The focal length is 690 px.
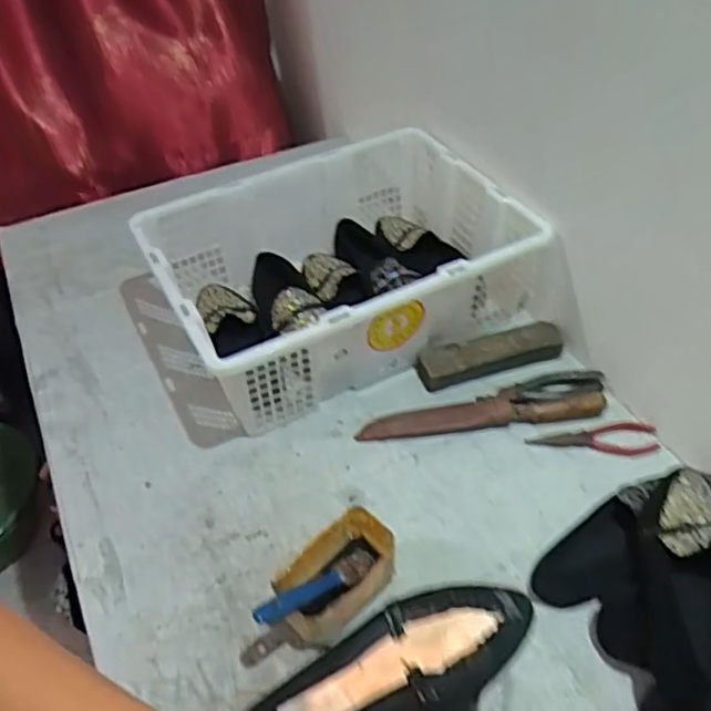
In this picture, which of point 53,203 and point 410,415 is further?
point 53,203

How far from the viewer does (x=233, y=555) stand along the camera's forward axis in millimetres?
760

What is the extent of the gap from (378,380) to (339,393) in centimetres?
5.9

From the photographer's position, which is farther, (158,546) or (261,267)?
(261,267)

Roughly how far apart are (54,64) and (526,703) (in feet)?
4.215

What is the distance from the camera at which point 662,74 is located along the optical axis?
2.433 feet

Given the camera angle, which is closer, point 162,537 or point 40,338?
point 162,537

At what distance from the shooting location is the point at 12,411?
1.651 m

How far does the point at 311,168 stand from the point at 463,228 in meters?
0.248

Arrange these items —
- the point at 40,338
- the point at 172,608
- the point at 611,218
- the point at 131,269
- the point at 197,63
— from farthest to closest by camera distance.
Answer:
the point at 197,63, the point at 131,269, the point at 40,338, the point at 611,218, the point at 172,608

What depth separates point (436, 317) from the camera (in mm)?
895

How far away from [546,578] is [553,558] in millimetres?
22

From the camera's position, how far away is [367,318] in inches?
31.86

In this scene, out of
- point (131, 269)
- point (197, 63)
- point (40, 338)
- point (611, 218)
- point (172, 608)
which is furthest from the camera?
point (197, 63)

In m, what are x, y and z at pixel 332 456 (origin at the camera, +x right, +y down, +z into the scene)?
(-0.028, 0.125, 0.855)

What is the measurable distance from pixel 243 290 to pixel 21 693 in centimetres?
73.9

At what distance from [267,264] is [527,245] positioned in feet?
1.229

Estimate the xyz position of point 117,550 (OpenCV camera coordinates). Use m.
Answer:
(-0.259, 0.213, 0.758)

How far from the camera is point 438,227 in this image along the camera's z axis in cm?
108.9

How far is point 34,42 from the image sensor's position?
1.213m

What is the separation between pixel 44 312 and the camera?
1.032 metres

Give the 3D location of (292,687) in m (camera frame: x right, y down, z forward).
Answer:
(-0.045, 0.237, 0.496)

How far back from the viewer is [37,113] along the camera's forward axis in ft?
4.065
